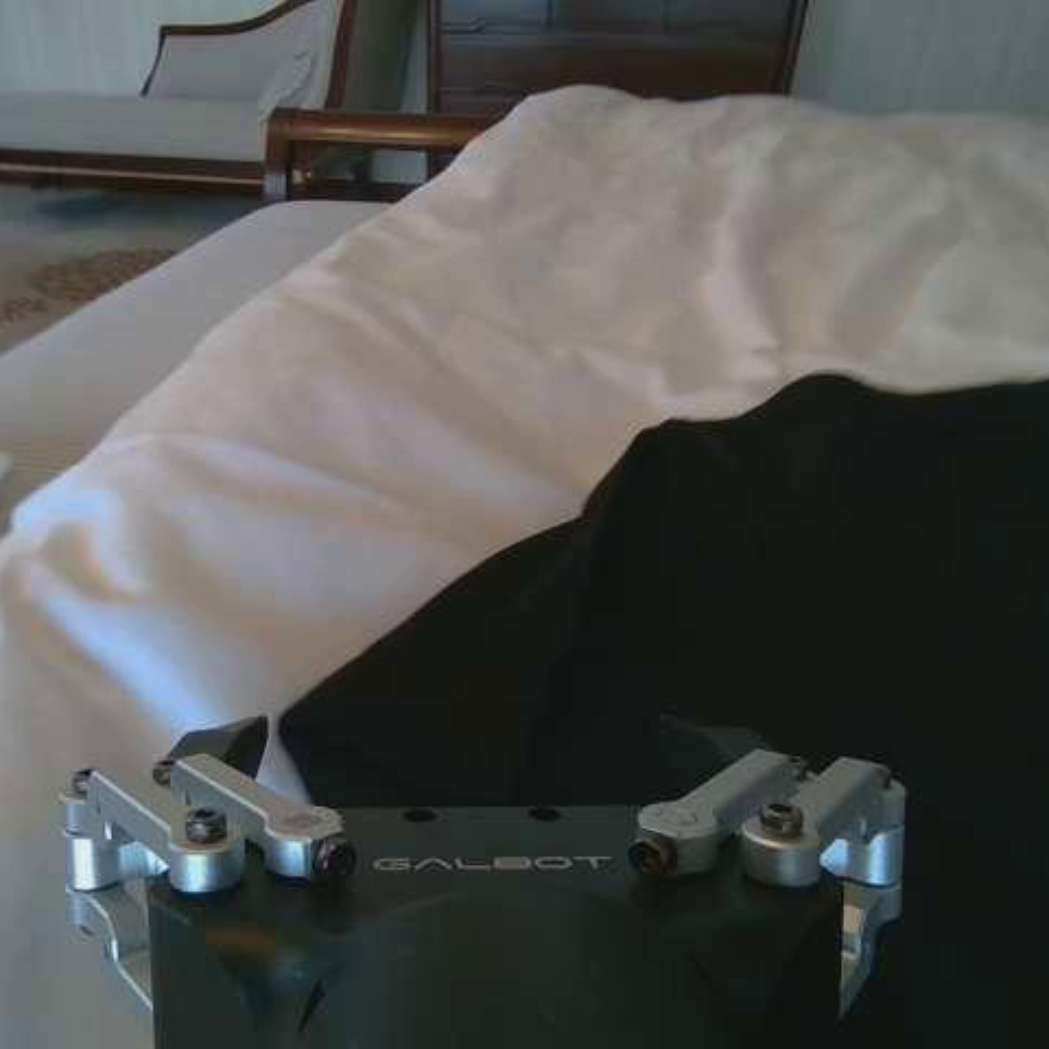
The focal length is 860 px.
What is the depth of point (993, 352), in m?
0.445
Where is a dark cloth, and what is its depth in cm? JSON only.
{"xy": [855, 569], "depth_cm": 28.2}
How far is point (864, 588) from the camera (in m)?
0.275
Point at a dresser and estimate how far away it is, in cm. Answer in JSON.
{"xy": [499, 53], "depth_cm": 266.0}
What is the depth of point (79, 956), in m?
0.172
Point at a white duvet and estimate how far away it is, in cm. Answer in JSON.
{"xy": [626, 263], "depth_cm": 59.1}
